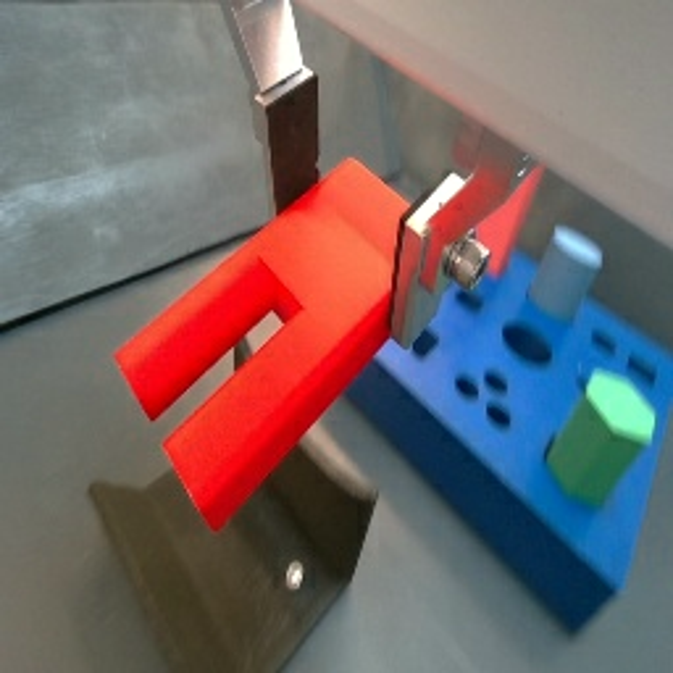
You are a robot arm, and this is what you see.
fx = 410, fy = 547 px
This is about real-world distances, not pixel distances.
- the spot at 361,395 / the spot at 513,569 distance: 14.1 cm
- nearer to lens (the spot at 361,395 / the spot at 395,301): the spot at 395,301
- the spot at 145,116 distance from viewpoint: 40.9 cm
- the spot at 448,237 range from camera: 11.5 cm
- depth to the spot at 440,450: 29.1 cm
- estimated depth of the spot at 382,193: 15.9 cm
- the spot at 513,569 depth: 27.7 cm
